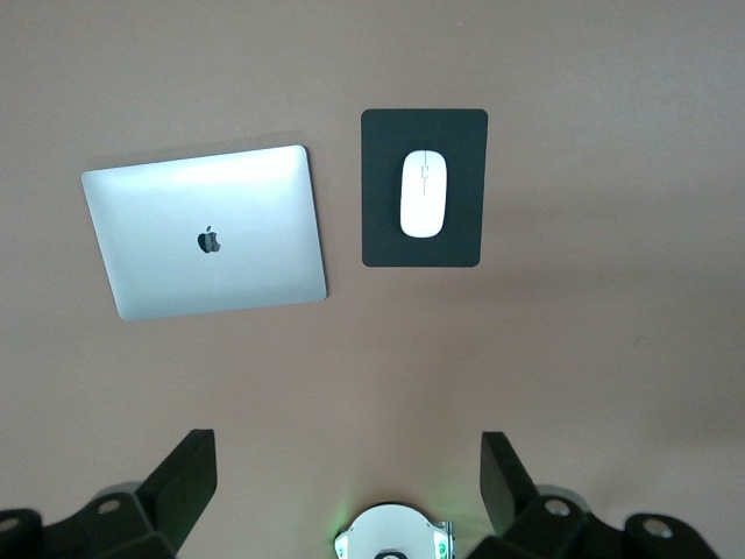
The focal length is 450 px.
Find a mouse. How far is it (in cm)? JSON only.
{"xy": [425, 169], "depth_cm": 58.1}
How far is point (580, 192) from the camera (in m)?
0.610
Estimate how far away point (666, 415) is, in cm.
69.7
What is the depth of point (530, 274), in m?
0.639
